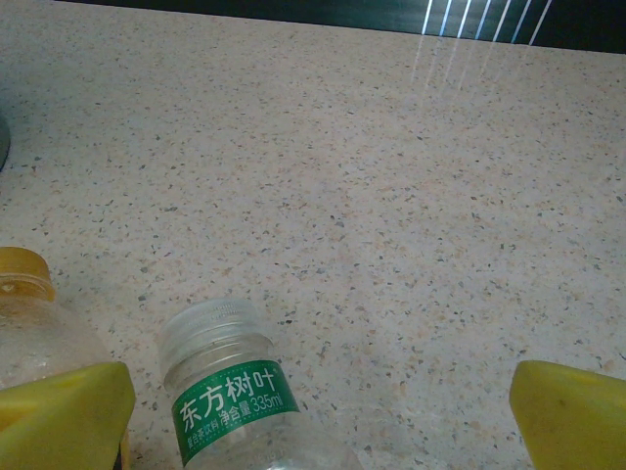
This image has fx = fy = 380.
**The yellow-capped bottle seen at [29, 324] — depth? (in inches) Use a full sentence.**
From where the picture was taken, the yellow-capped bottle seen at [29, 324] is about 5.1 inches away.

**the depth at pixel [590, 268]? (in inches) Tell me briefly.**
Measured from the camera, pixel [590, 268] is 8.4 inches away.

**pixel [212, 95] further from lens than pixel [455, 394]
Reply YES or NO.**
YES

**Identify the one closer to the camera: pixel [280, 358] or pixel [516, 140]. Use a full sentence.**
Between pixel [280, 358] and pixel [516, 140], the one that comes first in depth is pixel [280, 358].

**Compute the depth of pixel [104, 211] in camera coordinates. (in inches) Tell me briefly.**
The camera is separated from pixel [104, 211] by 8.9 inches.

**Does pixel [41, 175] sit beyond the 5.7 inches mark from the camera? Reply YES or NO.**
YES

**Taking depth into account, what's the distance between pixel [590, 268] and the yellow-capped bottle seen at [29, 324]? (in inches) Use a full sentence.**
distance from pixel [590, 268] to the yellow-capped bottle seen at [29, 324] is roughly 10.5 inches

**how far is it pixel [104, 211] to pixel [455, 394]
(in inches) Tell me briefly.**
The Euclidean distance from pixel [104, 211] to pixel [455, 394] measures 8.4 inches.

